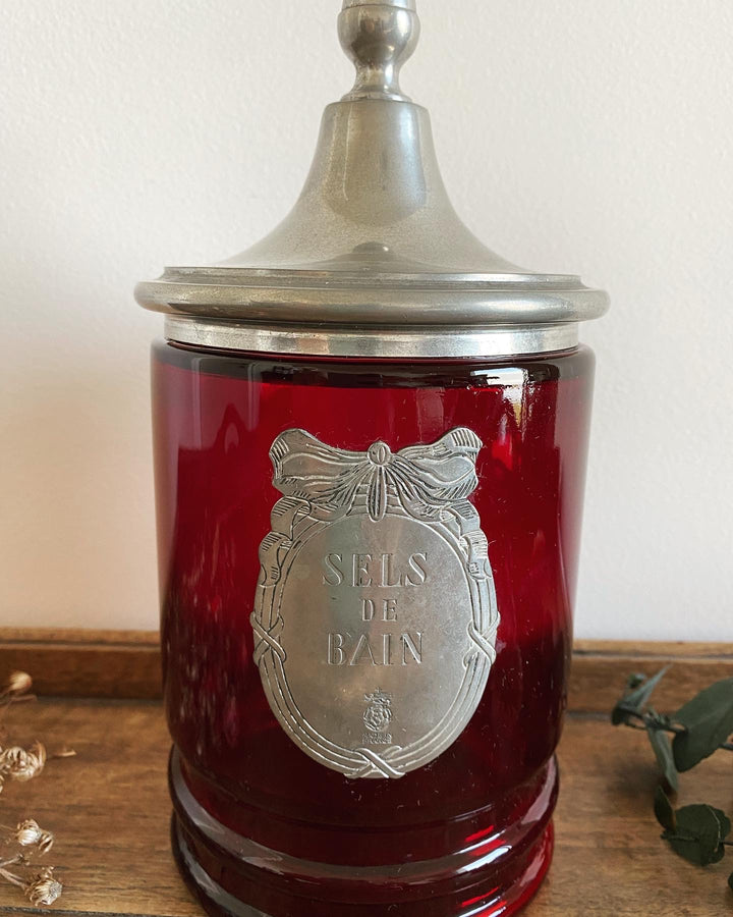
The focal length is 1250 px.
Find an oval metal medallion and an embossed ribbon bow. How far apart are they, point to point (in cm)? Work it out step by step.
Oval metal medallion: at (374, 601), depth ≈ 27.0 cm
Embossed ribbon bow: at (378, 472), depth ≈ 26.6 cm
Offset in the image plane ≈ 2.8 cm
Depth offset = 27.0 - 26.6 = 0.4 cm
Total distance = √(offset in the image plane² + depth offset²) = √(2.8² + 0.4²) = 2.8 cm
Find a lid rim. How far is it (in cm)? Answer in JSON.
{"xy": [376, 305], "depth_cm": 25.3}
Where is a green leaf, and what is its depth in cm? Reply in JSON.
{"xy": [664, 756], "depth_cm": 35.4}
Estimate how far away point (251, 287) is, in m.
0.260
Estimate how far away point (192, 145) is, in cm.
37.1
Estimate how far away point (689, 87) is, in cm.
36.6
